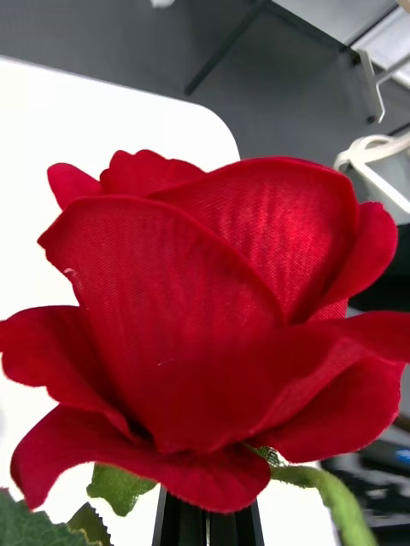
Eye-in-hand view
(1) Can you tell how far pixel <334, 85> is from the camera? (Unit: m)
Solution: approximately 2.26 m
(2) How much distance separates the camera from pixel <387, 40>? (Unit: m)
Solution: approximately 2.45 m
(3) From the camera's point of view, is pixel <33, 99> or pixel <193, 67> farther away?
Solution: pixel <193, 67>
(4) What's the depth of pixel <306, 150> in this frame? (Unit: m)
Solution: approximately 1.89 m
